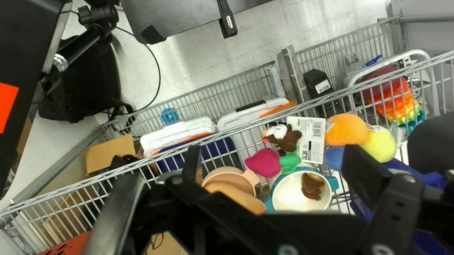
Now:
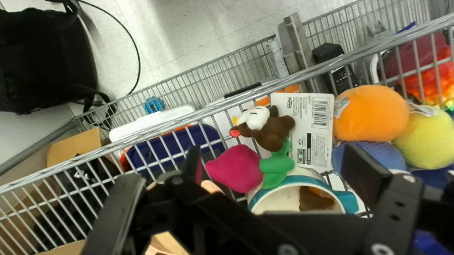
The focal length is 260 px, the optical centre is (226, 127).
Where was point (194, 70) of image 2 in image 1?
[208, 88]
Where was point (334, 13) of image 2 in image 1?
[320, 46]
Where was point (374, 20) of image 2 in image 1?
[350, 52]
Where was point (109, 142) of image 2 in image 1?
[140, 146]
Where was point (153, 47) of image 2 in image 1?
[171, 66]
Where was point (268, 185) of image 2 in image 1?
[286, 172]
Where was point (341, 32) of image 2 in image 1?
[325, 61]
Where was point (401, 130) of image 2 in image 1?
[363, 139]
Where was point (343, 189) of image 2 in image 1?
[329, 174]
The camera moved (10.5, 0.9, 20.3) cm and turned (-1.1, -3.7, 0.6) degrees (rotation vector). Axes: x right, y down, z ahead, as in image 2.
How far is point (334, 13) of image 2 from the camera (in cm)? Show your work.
Same point in image 1: (320, 46)
Lens distortion: small
Without the rotation = (320, 46) rotated by (1.1, 3.7, -0.6) degrees = (339, 37)
Disparity in y = 37 - 13 = 24 px
Pixels from centre = 37 - 127 = -90 px
Depth = (focal length · move down - pixels from centre · move ahead) / disparity = (260 · 0.9 - (-90) · 20.3) / 24 = (234 - (-1827)) / 24 = 2061 / 24 = 85.9 cm
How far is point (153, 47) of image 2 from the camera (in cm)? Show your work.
Same point in image 1: (171, 66)
Lens distortion: small
Without the rotation = (171, 66) rotated by (1.1, 3.7, -0.6) degrees = (187, 62)
Disparity in x = 187 - 153 = 34 px
Pixels from centre = 187 - 226 = -39 px
Depth = (focal length · move right - pixels from centre · move ahead) / disparity = (260 · 10.5 - (-39) · 20.3) / 34 = (2730 - (-791.7)) / 34 = 3521.7 / 34 = 103.6 cm
